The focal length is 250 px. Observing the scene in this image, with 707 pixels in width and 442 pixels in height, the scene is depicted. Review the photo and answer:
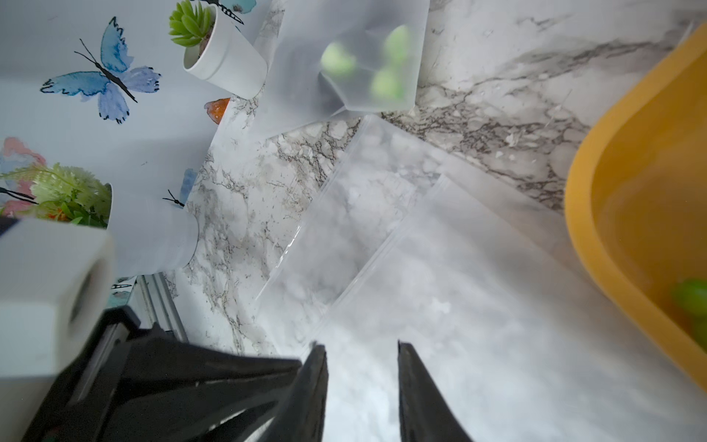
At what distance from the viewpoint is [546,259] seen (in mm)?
156

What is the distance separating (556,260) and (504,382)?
3.10 inches

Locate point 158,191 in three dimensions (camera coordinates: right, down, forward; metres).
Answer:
(-0.390, -0.051, 0.488)

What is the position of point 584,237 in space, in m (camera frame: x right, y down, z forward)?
(0.089, 0.006, 0.096)

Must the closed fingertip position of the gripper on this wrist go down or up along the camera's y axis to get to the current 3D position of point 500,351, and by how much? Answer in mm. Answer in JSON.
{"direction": "down", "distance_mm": 29}

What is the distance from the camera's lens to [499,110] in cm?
18.8

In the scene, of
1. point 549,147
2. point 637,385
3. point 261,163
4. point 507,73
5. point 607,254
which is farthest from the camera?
point 261,163

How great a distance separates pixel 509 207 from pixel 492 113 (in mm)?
71

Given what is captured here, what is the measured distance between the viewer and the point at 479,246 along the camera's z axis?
178 mm

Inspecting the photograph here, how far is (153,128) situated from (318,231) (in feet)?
1.323

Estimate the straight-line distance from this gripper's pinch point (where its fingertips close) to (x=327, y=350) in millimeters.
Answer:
153

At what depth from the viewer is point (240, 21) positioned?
0.463m

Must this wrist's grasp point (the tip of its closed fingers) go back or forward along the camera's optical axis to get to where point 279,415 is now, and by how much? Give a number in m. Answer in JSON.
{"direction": "back", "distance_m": 0.031}

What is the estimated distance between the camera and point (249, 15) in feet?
1.541

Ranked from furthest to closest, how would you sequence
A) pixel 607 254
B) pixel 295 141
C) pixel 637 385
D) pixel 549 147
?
pixel 295 141 > pixel 549 147 > pixel 637 385 > pixel 607 254

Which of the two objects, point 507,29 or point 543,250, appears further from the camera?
point 507,29

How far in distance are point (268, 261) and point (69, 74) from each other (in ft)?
1.295

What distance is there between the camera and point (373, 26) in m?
0.230

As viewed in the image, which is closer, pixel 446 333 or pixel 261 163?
pixel 446 333

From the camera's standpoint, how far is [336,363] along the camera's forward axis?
0.225 m

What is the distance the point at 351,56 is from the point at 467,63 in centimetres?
10.2

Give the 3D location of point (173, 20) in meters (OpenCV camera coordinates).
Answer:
(-0.229, -0.233, 0.309)

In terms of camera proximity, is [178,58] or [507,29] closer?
[507,29]

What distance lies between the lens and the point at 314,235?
26.8cm

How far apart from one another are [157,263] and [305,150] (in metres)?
0.280

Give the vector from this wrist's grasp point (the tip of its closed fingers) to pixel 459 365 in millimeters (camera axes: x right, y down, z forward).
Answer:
(71, 44, 76)

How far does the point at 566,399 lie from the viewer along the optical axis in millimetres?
140
